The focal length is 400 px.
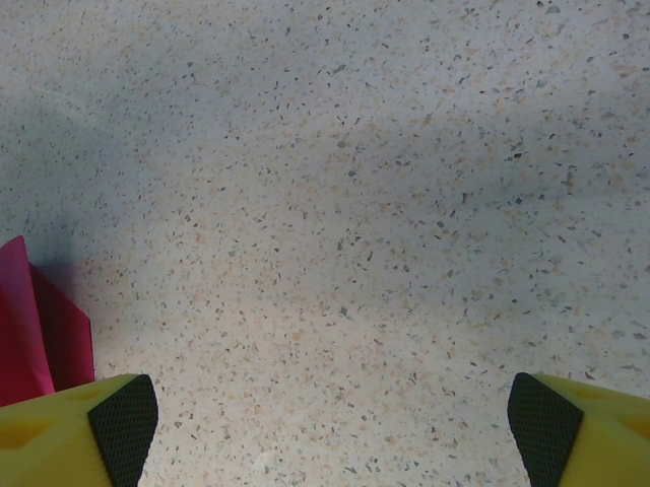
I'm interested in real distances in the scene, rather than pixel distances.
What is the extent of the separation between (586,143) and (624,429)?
0.132 meters

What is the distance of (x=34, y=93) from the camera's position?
0.323 m

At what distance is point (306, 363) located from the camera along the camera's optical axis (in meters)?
0.189

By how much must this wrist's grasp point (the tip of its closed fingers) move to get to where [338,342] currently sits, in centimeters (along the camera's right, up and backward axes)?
(0.4, -0.9, -9.1)

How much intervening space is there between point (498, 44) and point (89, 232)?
26.6 centimetres

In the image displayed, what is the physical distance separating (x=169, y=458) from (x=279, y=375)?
0.259ft

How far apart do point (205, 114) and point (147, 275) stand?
0.105m

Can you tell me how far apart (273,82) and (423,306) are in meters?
0.151

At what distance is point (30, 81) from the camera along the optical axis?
1.074ft

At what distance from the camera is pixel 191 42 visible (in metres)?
0.262

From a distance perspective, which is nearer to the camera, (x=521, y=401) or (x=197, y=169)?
(x=521, y=401)

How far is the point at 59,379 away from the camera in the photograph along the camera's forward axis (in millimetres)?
249

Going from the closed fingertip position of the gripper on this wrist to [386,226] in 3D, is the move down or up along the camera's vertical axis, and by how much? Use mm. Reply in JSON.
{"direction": "up", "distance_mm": 44}

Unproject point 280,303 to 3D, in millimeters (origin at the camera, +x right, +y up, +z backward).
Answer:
(-23, -28, -200)

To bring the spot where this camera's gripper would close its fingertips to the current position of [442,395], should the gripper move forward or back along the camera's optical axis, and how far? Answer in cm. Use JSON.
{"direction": "forward", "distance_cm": 7.0}

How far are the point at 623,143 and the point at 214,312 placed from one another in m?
0.202

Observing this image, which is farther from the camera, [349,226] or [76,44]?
[76,44]

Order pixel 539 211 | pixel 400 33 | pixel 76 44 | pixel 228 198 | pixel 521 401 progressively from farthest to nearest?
pixel 76 44 > pixel 228 198 > pixel 400 33 > pixel 539 211 > pixel 521 401

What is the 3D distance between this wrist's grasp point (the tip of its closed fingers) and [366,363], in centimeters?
8.8

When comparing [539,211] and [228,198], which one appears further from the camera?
[228,198]

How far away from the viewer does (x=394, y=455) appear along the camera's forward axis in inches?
6.52

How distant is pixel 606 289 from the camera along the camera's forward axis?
148 millimetres

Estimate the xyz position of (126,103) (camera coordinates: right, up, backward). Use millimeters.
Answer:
(-140, 100, -275)

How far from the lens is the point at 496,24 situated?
0.184 metres

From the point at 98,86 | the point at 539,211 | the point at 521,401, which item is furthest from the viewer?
the point at 98,86

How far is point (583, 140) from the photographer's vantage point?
16.1cm

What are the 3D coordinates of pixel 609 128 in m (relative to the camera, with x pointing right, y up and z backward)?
(0.114, 0.048, -0.158)
